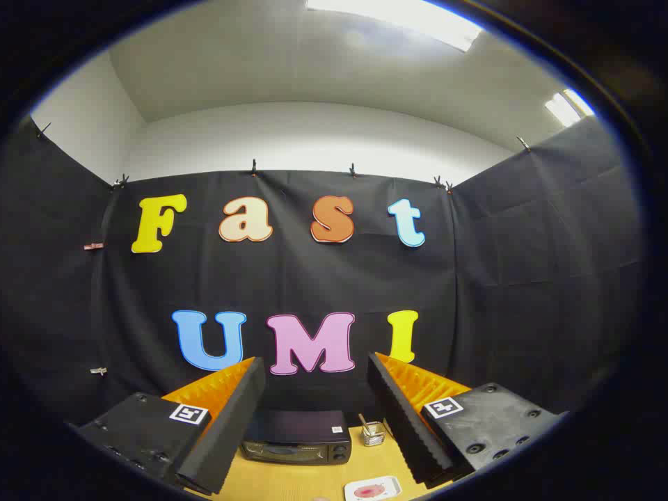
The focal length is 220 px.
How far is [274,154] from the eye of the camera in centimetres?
121.5

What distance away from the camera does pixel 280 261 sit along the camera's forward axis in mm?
844

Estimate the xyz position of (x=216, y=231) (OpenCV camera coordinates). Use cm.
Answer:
(-47.5, -9.2, 82.2)

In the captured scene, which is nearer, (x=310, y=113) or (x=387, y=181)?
(x=387, y=181)

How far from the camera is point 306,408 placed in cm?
69.1

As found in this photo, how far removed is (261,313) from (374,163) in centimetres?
115.8

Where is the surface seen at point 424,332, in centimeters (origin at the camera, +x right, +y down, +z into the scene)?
(41.1, 41.4, 88.3)

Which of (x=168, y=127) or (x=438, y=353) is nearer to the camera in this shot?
(x=438, y=353)

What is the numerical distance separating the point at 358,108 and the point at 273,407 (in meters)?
2.329

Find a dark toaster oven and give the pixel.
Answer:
(296, 438)

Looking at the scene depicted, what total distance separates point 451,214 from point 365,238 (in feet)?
1.816

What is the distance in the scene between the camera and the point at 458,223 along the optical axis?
3.532ft

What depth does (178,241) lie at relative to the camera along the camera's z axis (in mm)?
775

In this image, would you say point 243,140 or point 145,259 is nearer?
point 145,259

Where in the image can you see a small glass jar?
(373,433)

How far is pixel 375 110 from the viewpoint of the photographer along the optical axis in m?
1.543

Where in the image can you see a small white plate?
(373, 488)

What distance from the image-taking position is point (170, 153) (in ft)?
3.660

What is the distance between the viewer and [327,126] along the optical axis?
1.359 m

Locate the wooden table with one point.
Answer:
(308, 479)

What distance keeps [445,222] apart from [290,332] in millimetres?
954
